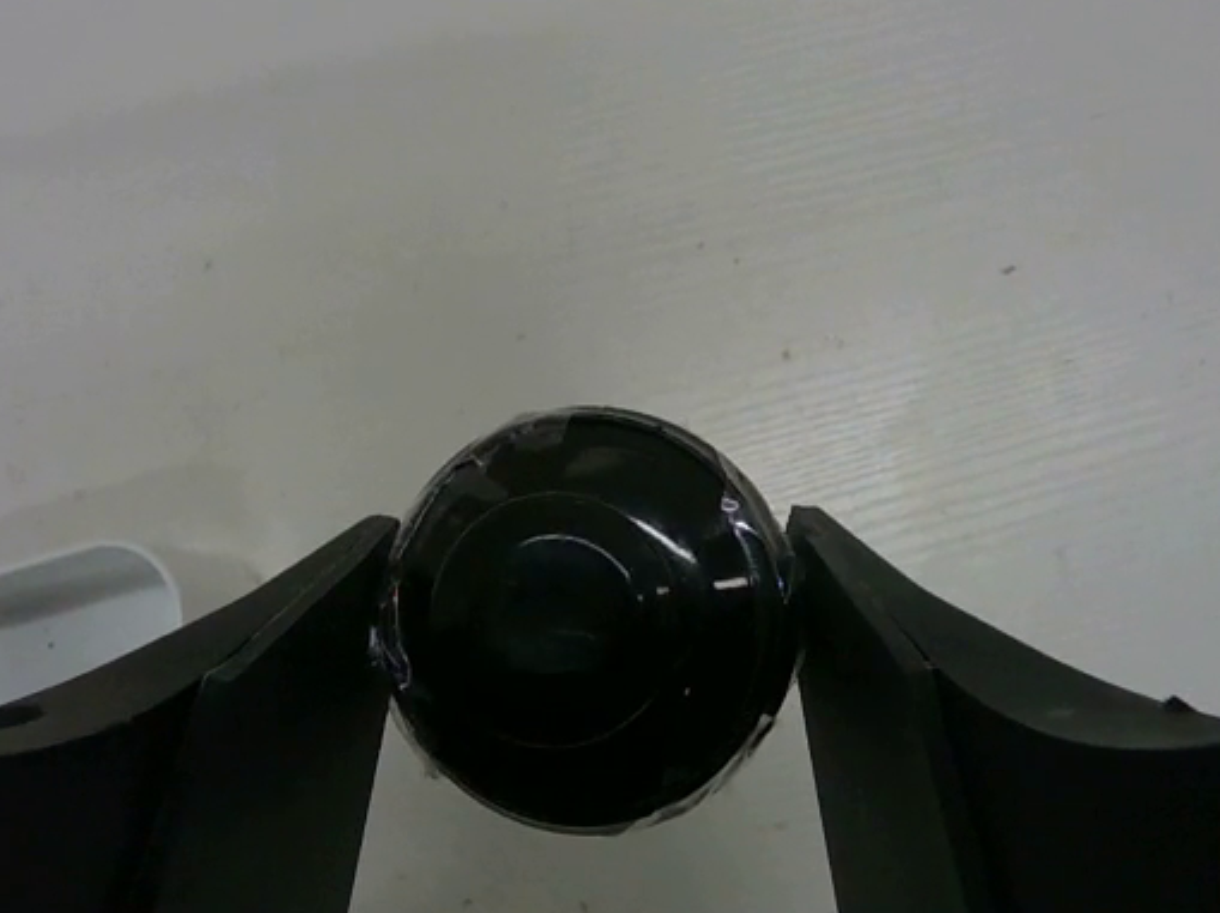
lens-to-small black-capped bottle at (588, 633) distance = 113 millimetres
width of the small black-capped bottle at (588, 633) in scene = 53 millimetres
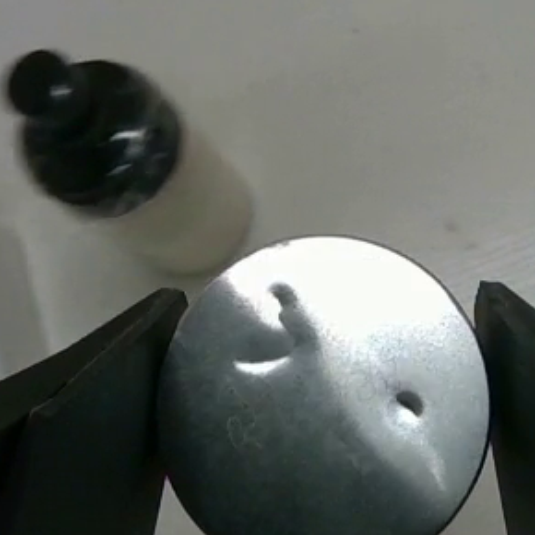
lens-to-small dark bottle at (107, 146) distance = 257 millimetres
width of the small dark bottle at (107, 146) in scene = 53 millimetres
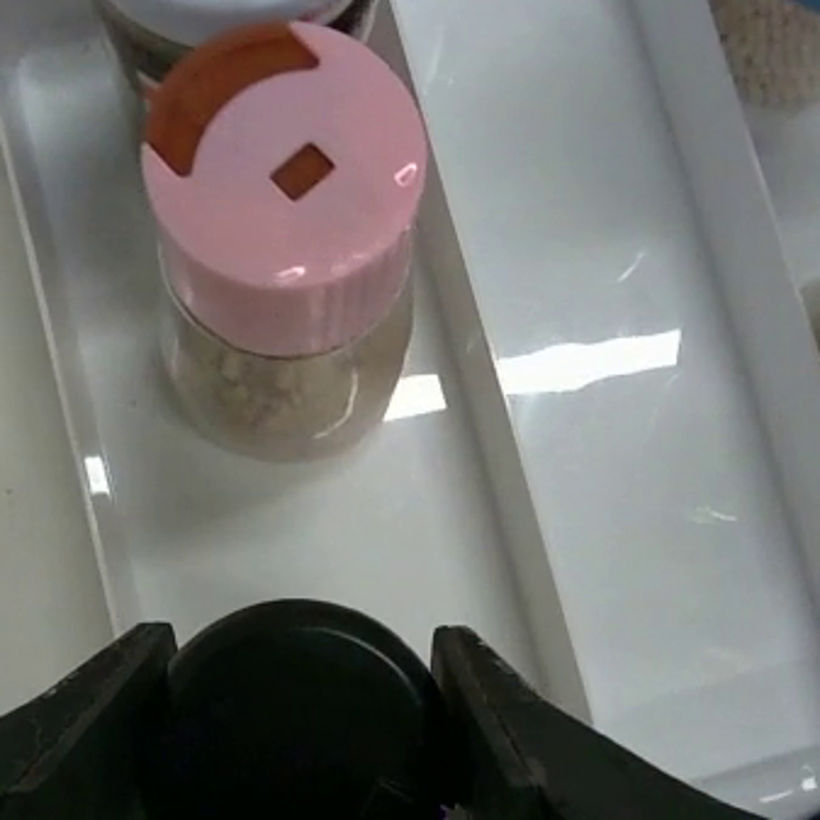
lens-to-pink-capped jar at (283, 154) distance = 151 millimetres
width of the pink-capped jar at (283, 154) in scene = 41 millimetres
